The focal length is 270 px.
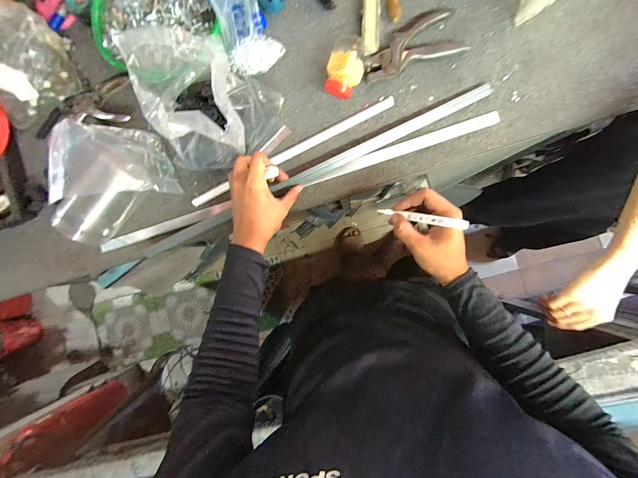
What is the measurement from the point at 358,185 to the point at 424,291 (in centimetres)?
29.7

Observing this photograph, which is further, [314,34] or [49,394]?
[49,394]

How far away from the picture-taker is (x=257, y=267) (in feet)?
1.388

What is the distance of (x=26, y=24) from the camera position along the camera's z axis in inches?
19.37

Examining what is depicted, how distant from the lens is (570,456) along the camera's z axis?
0.611 feet

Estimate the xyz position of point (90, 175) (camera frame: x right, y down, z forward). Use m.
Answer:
(-0.382, -0.106, 0.452)

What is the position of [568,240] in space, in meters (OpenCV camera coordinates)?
(1.154, 0.007, 1.249)

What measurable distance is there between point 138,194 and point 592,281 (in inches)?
29.35

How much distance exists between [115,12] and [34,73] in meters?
0.193

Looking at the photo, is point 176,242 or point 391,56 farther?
point 176,242

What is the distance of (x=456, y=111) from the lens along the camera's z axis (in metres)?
0.470

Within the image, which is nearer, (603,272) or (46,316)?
(603,272)

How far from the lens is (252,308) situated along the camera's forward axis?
0.429 metres

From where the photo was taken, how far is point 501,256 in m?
1.507

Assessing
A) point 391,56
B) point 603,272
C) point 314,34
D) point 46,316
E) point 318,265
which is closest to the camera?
point 603,272

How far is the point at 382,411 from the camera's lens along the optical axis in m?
0.242

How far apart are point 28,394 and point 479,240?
115.69 inches

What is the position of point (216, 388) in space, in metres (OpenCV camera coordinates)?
(-0.140, 0.206, 0.372)

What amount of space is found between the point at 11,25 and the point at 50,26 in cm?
8.8

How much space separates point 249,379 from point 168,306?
5.461ft

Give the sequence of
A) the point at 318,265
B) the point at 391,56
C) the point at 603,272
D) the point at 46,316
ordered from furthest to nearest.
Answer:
the point at 46,316
the point at 318,265
the point at 391,56
the point at 603,272

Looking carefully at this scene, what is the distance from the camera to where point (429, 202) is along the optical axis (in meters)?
0.375

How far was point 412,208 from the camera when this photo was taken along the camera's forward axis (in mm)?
404
